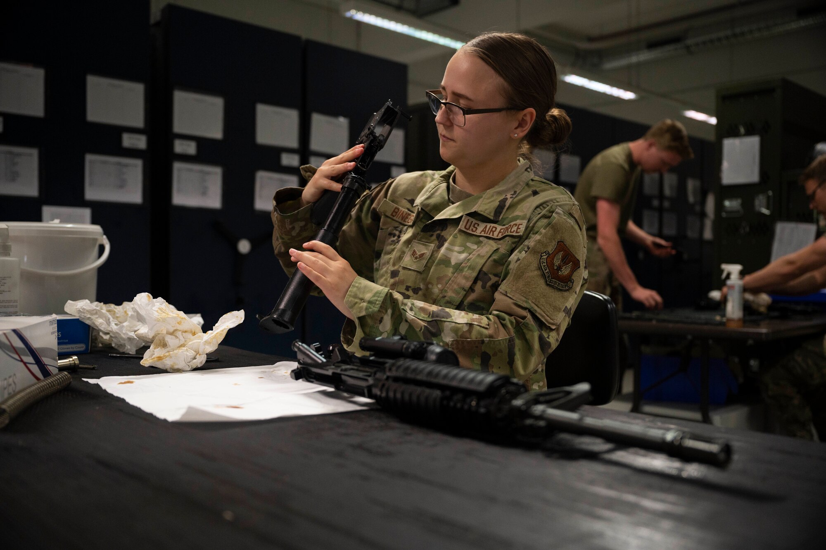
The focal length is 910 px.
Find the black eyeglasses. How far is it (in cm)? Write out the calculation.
Location: (457, 110)
Endpoints: (427, 101), (524, 107)
Size in the image = sqrt((524 - 427)^2 + (107 - 101)^2) = 97 px
Physical size: about 17.4 cm
Depth = focal length * physical size / size in the image = 910 * 17.4 / 97 = 163.2 cm
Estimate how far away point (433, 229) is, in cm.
168.8
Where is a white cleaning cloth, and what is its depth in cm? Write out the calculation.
Location: (229, 396)
Endpoints: (86, 381), (371, 401)
Size in the image = sqrt((371 - 86)^2 + (401 - 381)^2) = 286 px
Physical size: about 40.1 cm
Depth = focal length * physical size / size in the image = 910 * 40.1 / 286 = 127.6 cm
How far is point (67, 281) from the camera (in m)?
1.716
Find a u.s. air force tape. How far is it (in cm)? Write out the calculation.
Location: (491, 228)
Endpoints: (459, 226), (523, 229)
Size in the image = sqrt((523 - 459)^2 + (229 - 226)^2) = 64 px
Physical size: about 11.4 cm
Depth = focal length * physical size / size in the image = 910 * 11.4 / 64 = 162.1 cm
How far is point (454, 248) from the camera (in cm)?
163.7
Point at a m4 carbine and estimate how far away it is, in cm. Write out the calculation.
Location: (478, 400)
Endpoints: (296, 353), (729, 456)
Size in the image = sqrt((729 - 296)^2 + (456 - 353)^2) = 445 px
Physical size: about 54.3 cm
Depth = focal length * physical size / size in the image = 910 * 54.3 / 445 = 111.0 cm
